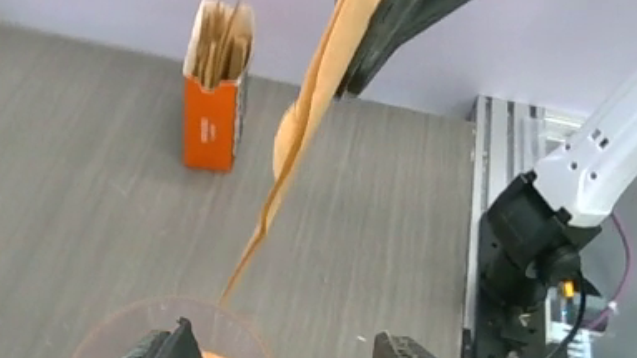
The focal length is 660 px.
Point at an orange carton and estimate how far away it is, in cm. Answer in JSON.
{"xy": [222, 34], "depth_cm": 68.2}
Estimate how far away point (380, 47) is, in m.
0.177
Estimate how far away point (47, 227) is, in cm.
67.9
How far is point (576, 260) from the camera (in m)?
0.568
